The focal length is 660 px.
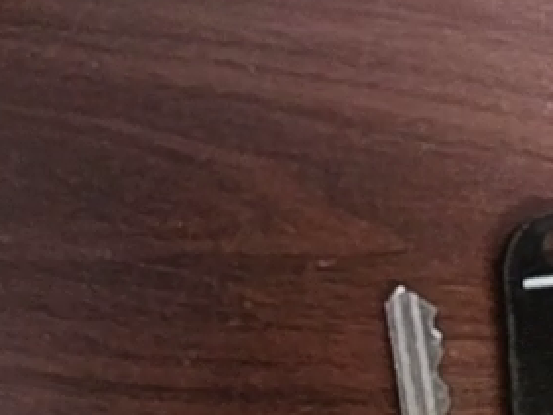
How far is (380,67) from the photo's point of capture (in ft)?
0.365

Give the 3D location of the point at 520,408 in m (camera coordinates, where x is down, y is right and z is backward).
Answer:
(0.033, 0.039, -0.100)

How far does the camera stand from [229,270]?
105mm

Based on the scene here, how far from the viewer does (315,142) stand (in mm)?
109

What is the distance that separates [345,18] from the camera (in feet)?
0.370

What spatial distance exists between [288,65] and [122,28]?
0.030 m

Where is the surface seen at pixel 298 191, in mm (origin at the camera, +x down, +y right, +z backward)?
(-3, 4, -108)

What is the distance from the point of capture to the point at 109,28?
112 millimetres

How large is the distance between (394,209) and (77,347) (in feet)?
0.185

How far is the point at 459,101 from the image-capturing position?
0.362 feet

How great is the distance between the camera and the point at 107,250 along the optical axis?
10.6 centimetres

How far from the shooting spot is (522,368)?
10.1 cm

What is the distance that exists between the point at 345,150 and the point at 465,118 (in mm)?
22

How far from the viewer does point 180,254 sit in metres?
0.106

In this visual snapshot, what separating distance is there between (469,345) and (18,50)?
0.093 m

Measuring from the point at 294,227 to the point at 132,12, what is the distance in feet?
0.156

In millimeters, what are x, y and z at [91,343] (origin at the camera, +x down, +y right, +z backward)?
(22, -30, -103)
